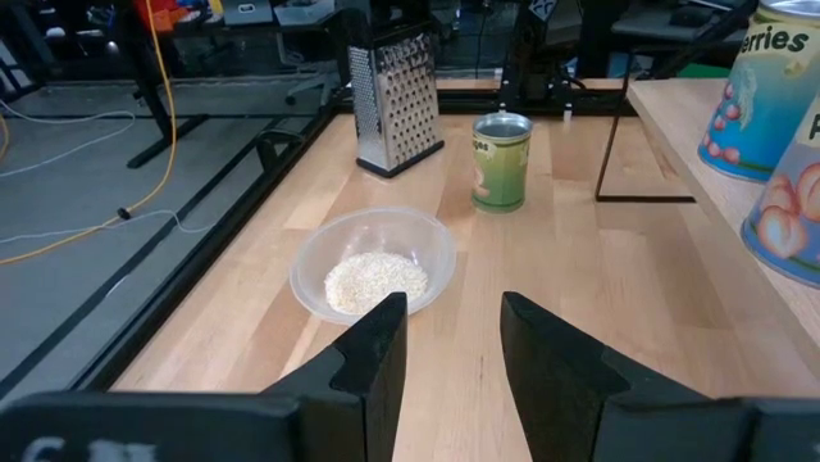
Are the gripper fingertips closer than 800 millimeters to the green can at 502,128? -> Yes.
